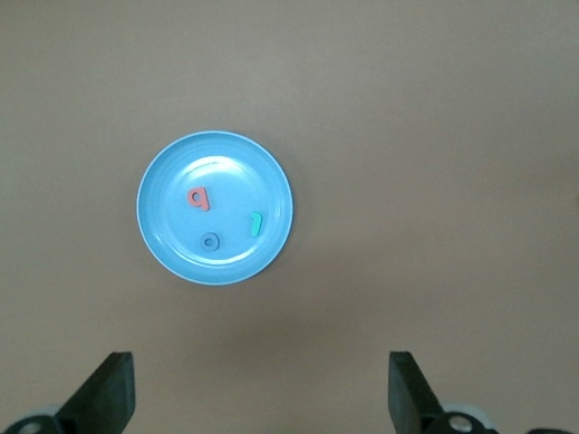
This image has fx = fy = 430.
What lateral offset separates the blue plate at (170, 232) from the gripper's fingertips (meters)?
left 0.147 m
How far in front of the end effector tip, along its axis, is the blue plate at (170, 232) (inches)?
15.8 in
